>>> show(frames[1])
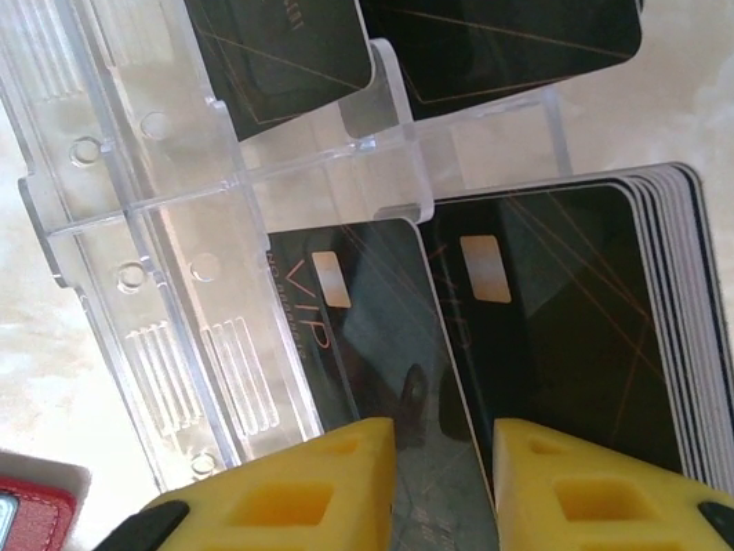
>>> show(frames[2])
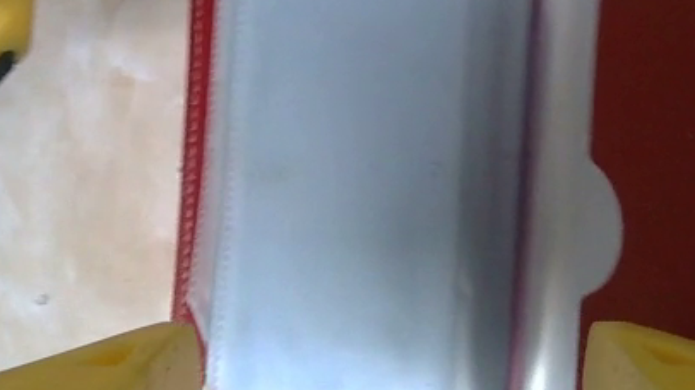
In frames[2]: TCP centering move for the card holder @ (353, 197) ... Left 0.007 m; up 0.000 m
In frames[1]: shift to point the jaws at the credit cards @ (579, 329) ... Right 0.019 m; up 0.028 m
